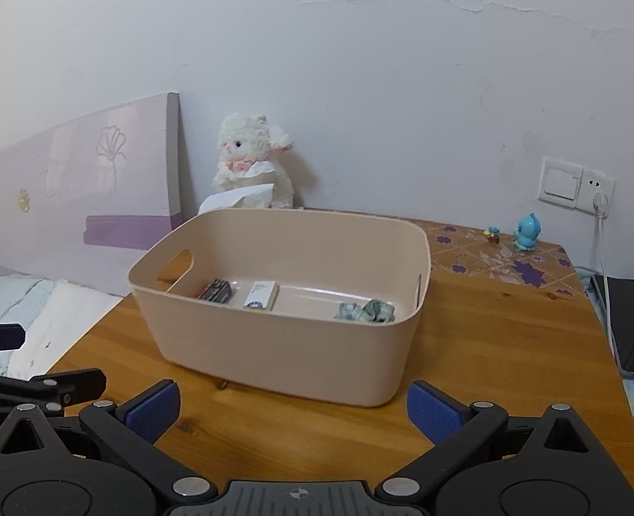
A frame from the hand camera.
Is the gap between the camera and point (240, 247) smaller than 1 m?
a. Yes
b. No
a
Is the gap between the camera and point (286, 118) smaller than 1 m?
a. Yes
b. No
a
Is the gap between the camera and point (358, 359) smaller than 0.5 m?
a. No
b. Yes
b
